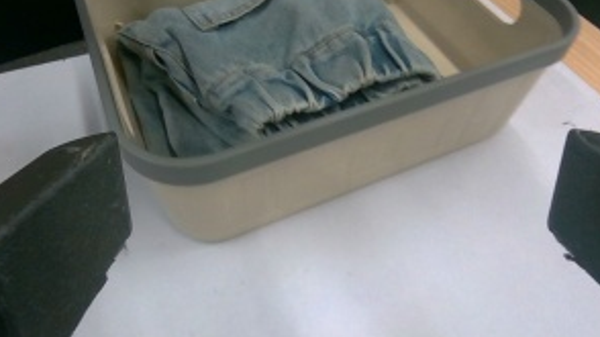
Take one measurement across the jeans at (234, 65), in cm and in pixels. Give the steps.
True size ≈ 18.3 cm
Edges: (131, 100), (390, 13)
Size in the image = √((390 - 131)² + (100 - 13)²) = 273 px
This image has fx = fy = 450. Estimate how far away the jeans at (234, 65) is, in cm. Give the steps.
Depth = focal length × true size / size in the image = 450 × 18.3 / 273 = 30.2 cm
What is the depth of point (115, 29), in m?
0.30
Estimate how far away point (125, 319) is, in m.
0.23
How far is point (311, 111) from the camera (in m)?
0.25
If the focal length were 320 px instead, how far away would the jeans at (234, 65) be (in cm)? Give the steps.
Depth = focal length × true size / size in the image = 320 × 18.3 / 273 = 21.5 cm
